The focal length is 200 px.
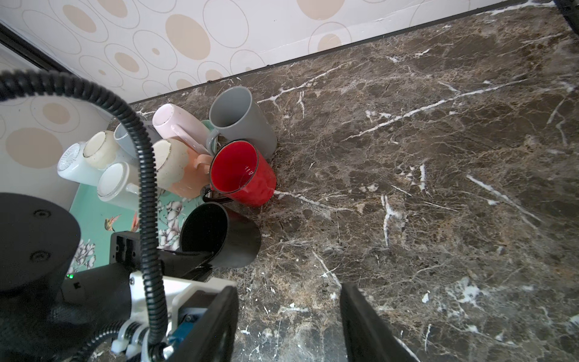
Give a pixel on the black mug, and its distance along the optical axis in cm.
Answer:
(226,241), 26.8 cm

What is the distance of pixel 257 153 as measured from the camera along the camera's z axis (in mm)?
310

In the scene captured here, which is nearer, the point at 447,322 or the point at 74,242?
the point at 74,242

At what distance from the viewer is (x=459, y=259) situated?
0.25 m

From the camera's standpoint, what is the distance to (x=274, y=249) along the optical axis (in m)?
0.33

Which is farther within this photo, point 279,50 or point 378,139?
point 279,50

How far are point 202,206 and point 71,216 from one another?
17.1cm

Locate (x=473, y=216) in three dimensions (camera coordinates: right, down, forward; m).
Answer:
(0.241, 0.046, 0.264)

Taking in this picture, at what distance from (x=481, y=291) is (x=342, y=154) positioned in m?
0.24

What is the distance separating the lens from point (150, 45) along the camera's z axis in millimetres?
529

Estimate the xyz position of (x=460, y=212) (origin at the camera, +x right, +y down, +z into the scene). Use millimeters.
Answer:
(228, 42, 270)

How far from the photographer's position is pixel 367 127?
0.36 meters

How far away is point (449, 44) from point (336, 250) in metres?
0.40

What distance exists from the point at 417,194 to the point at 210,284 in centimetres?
28.9

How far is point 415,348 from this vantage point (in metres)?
0.24

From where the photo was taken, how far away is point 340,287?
0.28 metres

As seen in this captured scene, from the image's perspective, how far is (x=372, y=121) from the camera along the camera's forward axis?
36.2cm

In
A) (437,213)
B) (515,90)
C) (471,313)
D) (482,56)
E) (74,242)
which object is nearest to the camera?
(74,242)

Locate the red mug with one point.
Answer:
(248, 175)
